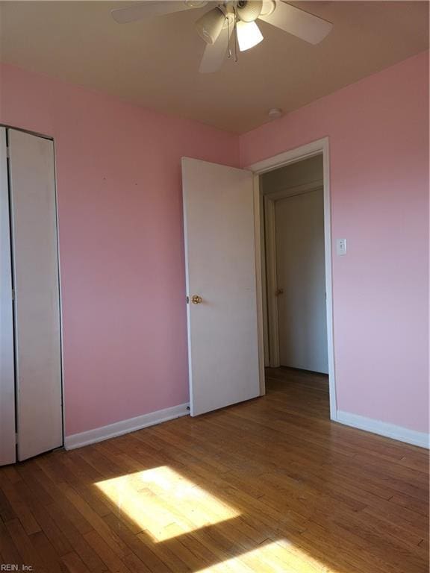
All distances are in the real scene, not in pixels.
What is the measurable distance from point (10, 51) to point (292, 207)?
10.4 ft

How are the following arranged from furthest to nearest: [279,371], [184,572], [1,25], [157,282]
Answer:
1. [279,371]
2. [157,282]
3. [1,25]
4. [184,572]

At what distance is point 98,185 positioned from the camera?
2664 mm

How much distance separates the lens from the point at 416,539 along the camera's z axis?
154 cm

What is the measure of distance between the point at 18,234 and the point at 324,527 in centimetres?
228

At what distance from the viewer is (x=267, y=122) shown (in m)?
3.31

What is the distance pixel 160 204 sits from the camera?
3.01 m

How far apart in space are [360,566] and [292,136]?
2.87 m

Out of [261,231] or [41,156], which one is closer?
[41,156]

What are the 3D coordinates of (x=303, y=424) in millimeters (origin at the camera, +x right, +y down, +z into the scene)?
(660, 1033, 2785)

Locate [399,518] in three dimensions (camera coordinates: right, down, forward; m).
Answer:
(0.83, 1.04, 1.68)

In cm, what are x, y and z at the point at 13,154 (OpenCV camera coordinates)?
(-124, -81, 229)

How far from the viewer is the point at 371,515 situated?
171 cm

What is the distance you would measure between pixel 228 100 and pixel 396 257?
170cm

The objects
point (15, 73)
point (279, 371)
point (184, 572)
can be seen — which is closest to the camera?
point (184, 572)

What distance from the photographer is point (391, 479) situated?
201 centimetres

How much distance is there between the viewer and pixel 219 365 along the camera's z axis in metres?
3.14

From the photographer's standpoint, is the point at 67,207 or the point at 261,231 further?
the point at 261,231

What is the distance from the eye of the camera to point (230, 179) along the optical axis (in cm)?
327

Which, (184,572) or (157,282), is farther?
(157,282)

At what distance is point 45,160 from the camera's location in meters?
2.44

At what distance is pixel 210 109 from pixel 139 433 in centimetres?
258

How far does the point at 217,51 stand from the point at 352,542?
230cm
